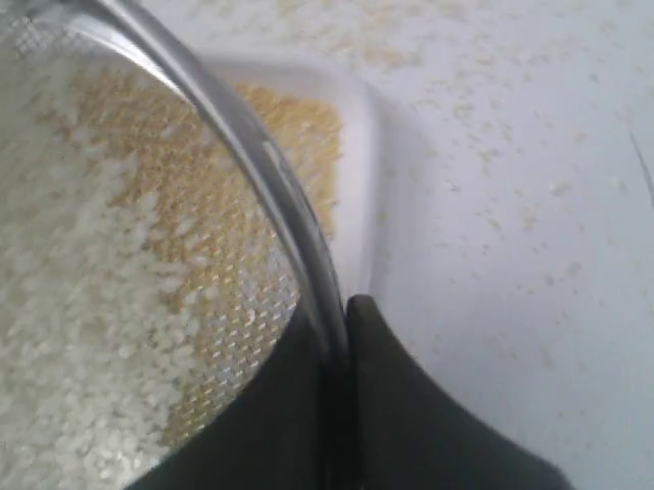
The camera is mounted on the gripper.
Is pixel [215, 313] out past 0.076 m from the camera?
Yes.
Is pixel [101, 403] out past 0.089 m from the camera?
Yes.
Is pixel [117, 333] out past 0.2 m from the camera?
No.
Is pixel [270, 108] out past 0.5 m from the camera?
No.
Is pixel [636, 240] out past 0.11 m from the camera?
Yes.
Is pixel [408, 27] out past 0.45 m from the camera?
No.
